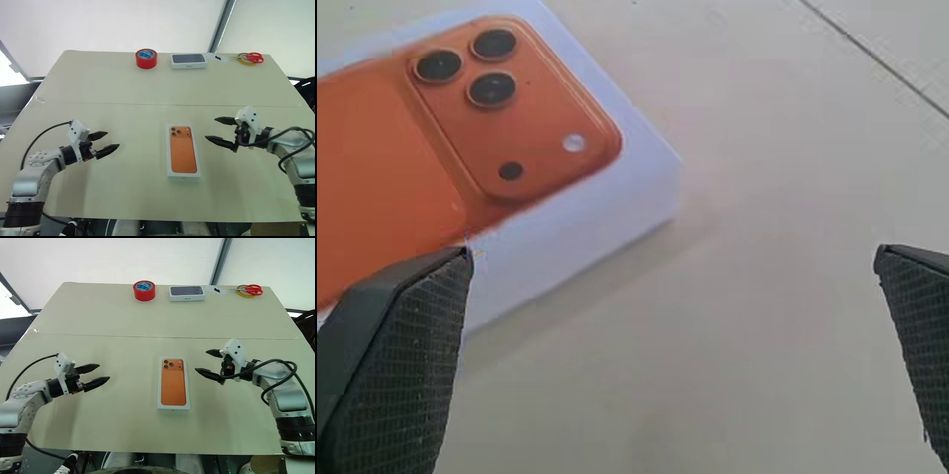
[request] Do you think point 336,368 or point 512,298 is closer to the camera? Tell me briefly.
[reply] Pretty sure it's point 336,368.
[request] the depth at point 833,79? Round it. Tell me briefly.
[reply] That's 24 centimeters.
[request] Does point 929,131 lie farther from the camera than point 426,468? Return a boolean.
[reply] True
[request] Looking at this photo, what's the depth of point 469,198? Round it. Tell me briefly.
[reply] I'd estimate 16 centimeters.
[request] Say how far point 336,368 is from point 833,79. Round it. Tell me briefly.
[reply] Just about 22 centimeters.
[request] Let me know the depth of point 649,154. Round it. Tell me briefly.
[reply] Somewhere near 18 centimeters.
